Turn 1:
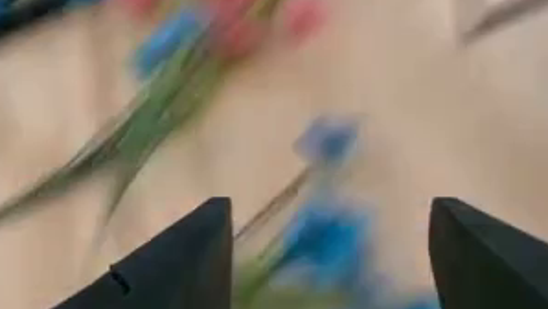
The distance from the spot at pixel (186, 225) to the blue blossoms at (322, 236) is 9.1 inches.
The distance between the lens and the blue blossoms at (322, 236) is 12.5 inches.
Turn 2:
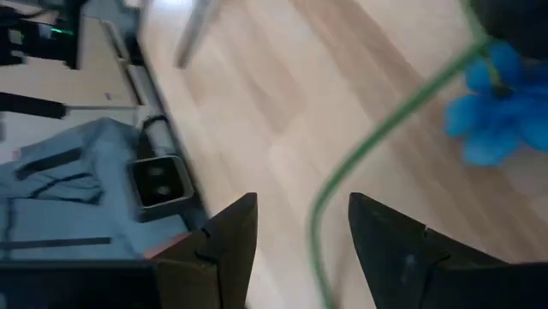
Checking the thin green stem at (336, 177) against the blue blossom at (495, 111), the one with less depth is the blue blossom.
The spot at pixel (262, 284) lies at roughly 7.6 inches from the camera.
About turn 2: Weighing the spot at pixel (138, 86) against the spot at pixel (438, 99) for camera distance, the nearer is the spot at pixel (438, 99).
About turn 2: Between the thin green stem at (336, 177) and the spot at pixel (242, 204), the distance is 2.3 inches.
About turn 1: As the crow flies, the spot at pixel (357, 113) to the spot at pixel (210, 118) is 4.1 inches.
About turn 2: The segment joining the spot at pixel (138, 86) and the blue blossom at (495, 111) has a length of 13.0 inches.
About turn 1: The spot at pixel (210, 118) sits 16.3 inches from the camera.
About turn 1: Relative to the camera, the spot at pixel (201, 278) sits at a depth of 3.2 inches.
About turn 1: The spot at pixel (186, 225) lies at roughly 3.7 inches from the camera.
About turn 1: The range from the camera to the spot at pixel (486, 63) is 14.7 inches.
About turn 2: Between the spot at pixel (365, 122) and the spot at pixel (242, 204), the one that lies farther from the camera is the spot at pixel (365, 122).
